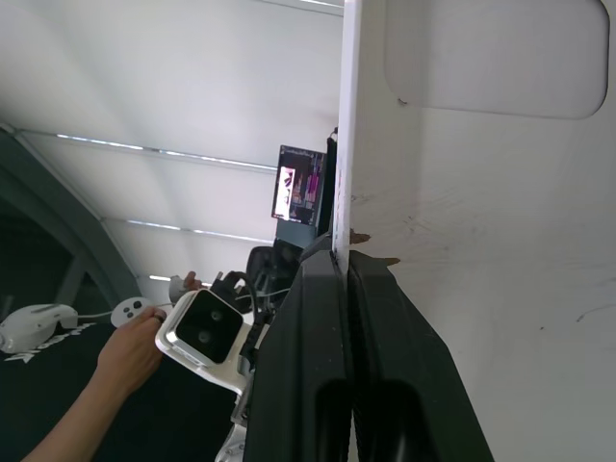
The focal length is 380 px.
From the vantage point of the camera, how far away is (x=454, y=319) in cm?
14.1

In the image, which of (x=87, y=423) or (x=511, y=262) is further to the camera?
(x=87, y=423)

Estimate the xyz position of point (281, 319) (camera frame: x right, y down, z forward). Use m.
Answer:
(-0.004, 0.016, 0.071)

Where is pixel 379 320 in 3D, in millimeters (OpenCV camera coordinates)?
(14, 16, 69)

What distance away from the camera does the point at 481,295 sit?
0.467ft

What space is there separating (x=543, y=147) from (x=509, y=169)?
0.019 metres

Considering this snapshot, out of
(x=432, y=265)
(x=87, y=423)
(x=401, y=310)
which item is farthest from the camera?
(x=87, y=423)

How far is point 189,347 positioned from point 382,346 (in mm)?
198

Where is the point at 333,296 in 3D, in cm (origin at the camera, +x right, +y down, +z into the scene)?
(0.6, 1.3, 7.3)

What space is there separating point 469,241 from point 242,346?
16.9cm

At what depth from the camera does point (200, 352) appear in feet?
0.781

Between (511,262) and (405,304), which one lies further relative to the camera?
(511,262)

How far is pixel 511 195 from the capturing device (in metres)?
0.147

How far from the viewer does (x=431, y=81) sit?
0.476 ft

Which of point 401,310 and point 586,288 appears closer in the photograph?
point 401,310

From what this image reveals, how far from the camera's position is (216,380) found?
253 millimetres

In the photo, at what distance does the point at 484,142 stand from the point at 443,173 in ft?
0.073

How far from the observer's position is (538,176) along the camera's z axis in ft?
0.493

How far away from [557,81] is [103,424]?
58.6 cm

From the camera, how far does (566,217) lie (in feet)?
0.492

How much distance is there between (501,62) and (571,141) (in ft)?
0.142

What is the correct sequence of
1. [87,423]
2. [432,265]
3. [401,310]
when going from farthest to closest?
[87,423]
[432,265]
[401,310]

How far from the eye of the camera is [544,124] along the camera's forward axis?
15.3cm
